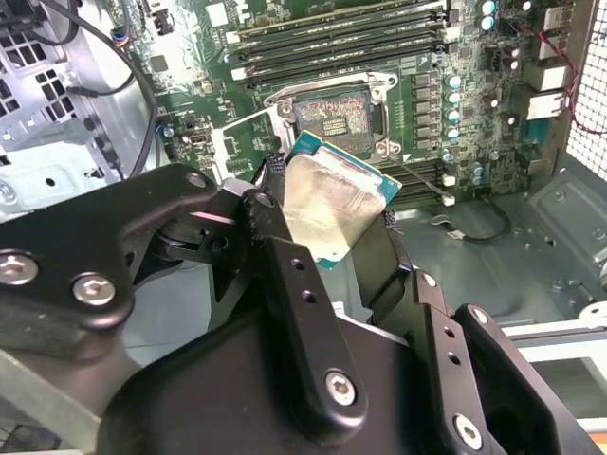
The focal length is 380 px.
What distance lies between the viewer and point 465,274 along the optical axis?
277 millimetres

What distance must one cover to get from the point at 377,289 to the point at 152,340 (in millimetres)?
206

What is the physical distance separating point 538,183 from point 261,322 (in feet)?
1.032

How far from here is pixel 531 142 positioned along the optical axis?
0.993 ft

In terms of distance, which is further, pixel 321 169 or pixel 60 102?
pixel 60 102

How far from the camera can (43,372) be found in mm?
55

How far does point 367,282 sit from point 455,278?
0.542 feet

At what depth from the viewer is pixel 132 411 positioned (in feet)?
0.170

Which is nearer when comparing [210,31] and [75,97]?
[210,31]

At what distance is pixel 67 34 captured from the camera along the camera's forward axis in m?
0.255

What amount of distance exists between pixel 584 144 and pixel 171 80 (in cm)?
29.7

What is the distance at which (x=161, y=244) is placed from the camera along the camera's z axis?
99 millimetres

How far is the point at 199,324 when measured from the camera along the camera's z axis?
0.279 meters

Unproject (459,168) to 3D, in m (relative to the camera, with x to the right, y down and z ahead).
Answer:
(0.136, -0.049, 0.322)

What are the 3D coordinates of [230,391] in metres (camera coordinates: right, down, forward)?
(-0.011, 0.027, 0.060)

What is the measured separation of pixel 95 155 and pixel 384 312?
0.692ft

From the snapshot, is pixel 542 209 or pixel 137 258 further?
pixel 542 209

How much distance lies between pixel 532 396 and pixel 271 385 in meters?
0.064

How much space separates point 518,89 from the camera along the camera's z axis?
0.280 metres

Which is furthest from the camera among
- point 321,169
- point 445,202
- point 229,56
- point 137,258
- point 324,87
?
point 445,202

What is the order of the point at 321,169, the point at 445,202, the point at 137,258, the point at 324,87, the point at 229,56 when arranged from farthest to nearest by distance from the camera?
the point at 445,202 > the point at 324,87 > the point at 229,56 > the point at 321,169 > the point at 137,258

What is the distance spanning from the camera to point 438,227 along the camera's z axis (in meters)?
0.328

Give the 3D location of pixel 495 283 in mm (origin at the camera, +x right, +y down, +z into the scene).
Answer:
(136, 41, 262)
